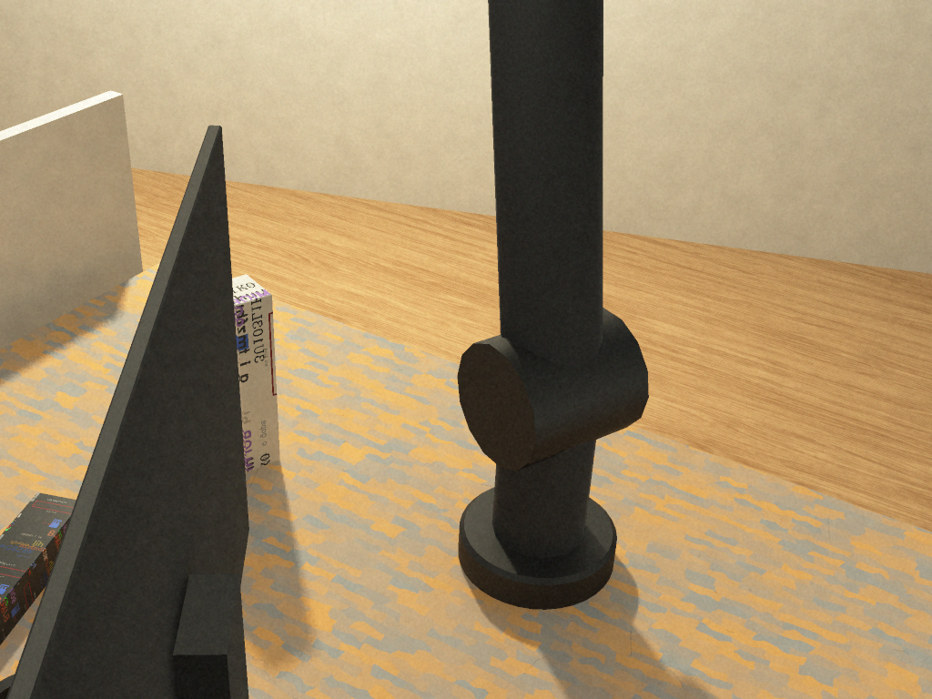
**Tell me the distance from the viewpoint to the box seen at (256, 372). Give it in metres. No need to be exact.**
Maybe 1.1 meters.

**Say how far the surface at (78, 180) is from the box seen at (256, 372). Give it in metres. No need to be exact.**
It's about 0.5 meters.

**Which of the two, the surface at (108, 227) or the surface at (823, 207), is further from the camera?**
Farther: the surface at (823, 207)

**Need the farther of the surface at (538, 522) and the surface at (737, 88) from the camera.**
Looks like the surface at (737, 88).

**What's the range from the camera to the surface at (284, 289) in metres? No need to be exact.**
Roughly 2.9 meters from the viewpoint.

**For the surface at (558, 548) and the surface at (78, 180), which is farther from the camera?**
the surface at (78, 180)

